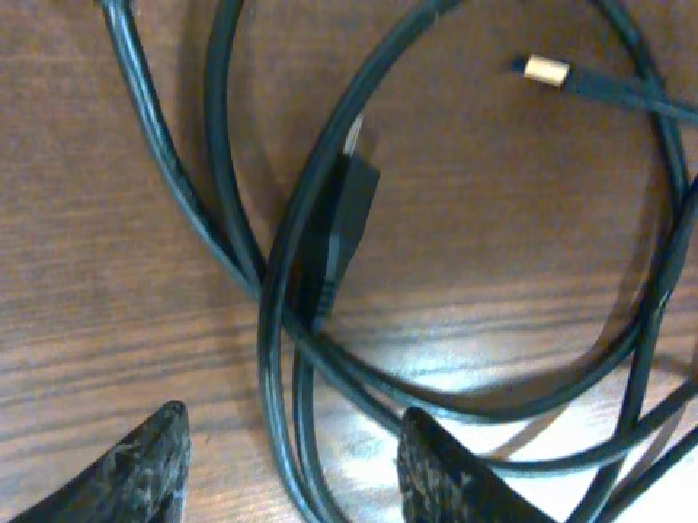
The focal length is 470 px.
Question: Need depth of the spot at column 473, row 406 from the camera. Measure in millimetres. Return JSON.
Answer: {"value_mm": 165}

Question: Answer this for the image: the spot at column 669, row 302 closer to the camera than the spot at column 7, row 384? Return JSON.
Answer: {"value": false}

Question: Depth of the spot at column 90, row 442 from the viewer? Measure in millimetres. Return JSON.
Answer: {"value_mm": 117}

